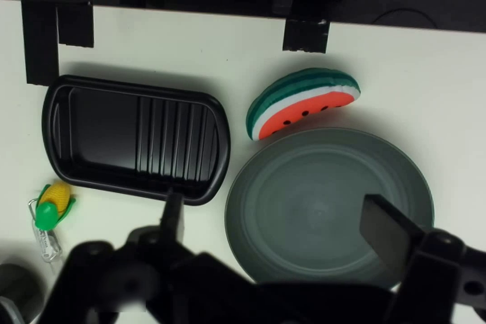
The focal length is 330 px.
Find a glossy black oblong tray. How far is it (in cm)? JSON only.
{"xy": [116, 135], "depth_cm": 46.2}
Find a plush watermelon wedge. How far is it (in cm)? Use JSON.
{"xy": [303, 104], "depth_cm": 36.2}
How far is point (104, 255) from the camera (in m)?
0.106
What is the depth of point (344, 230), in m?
0.450
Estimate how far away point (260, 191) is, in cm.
44.7
